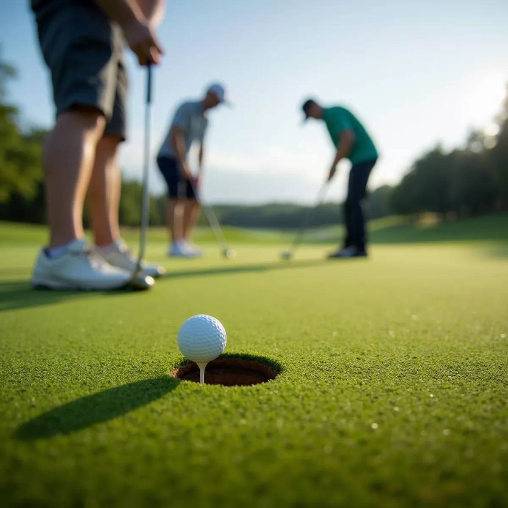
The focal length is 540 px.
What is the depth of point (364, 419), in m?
0.759
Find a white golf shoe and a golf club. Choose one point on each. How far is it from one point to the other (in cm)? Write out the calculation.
White golf shoe: at (77, 270), depth ≈ 150.1 cm
Golf club: at (145, 197), depth ≈ 157.0 cm
Gap in the image plane ≈ 27.5 cm
Depth gap = 157.0 - 150.1 = 6.9 cm
Total distance = sqrt(gap in the image plane^2 + depth gap^2) = sqrt(27.5^2 + 6.9^2) = 28.4 cm
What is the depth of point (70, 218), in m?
1.469
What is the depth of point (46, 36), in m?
1.507
